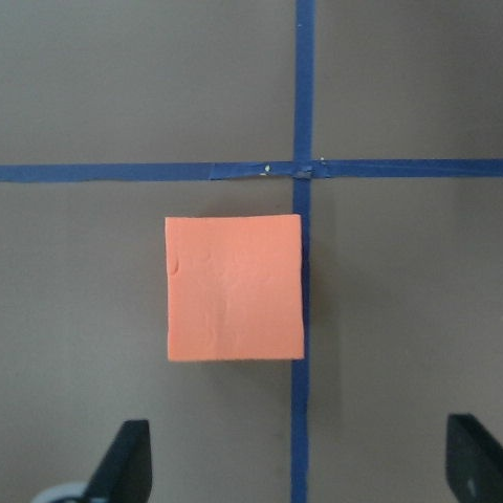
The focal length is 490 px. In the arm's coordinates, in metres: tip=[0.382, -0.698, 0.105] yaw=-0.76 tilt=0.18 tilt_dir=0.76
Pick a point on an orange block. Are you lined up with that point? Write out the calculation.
Orange block: pixel (232, 267)
Spot straight below the gripper: (280, 371)
Error right in the image ~ -0.022 m
Error up in the image ~ 0.055 m
Image right, in the arm's axes = (cos(yaw), sin(yaw)) = (cos(-0.76), sin(-0.76)) = (0.725, -0.689)
Image up, in the arm's axes = (-sin(yaw), cos(yaw)) = (0.689, 0.725)
Move = error right * image right + error up * image up = -0.022 * (0.725, -0.689) + 0.055 * (0.689, 0.725) = (0.022, 0.055) m
Goal = tip + move = (0.382, -0.698) + (0.022, 0.055) = (0.404, -0.643) m
Distance to move = sqrt(0.022**2 + 0.055**2) = 0.059 m
Lined up (within 0.02 m)? 0.059 >= 0.02, so no
